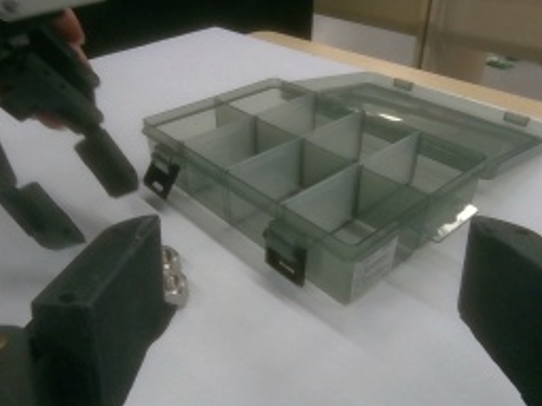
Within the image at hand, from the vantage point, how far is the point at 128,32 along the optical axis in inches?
39.09

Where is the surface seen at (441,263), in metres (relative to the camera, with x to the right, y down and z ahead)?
(0.097, 0.035, 0.261)

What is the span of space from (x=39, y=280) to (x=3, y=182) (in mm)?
70

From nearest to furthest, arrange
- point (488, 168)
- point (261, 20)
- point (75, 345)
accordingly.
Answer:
point (75, 345) → point (488, 168) → point (261, 20)

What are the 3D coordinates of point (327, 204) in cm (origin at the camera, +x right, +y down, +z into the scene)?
(3.2, 0.1, 26.7)

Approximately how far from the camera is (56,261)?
10.47 inches

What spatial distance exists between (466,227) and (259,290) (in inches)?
5.49

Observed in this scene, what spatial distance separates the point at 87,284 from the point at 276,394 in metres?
0.146

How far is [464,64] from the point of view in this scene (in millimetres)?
1938

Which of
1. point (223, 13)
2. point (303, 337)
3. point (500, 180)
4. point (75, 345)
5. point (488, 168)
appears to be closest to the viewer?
point (75, 345)

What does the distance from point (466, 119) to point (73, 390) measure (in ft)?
1.345

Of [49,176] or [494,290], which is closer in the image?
[494,290]

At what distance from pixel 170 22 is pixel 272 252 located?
0.975 metres

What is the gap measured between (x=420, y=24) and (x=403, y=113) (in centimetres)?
146.5

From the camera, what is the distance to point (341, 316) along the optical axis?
0.230m

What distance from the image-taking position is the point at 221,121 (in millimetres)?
358

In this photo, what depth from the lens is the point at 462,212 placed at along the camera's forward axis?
296mm

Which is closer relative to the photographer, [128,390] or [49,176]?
[128,390]

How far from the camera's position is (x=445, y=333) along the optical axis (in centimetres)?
22.0

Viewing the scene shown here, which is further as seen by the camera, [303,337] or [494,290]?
[303,337]

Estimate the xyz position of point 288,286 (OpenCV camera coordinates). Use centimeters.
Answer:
(1.0, 4.5, 24.8)

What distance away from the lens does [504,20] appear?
1.531 metres

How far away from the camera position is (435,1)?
1627 millimetres
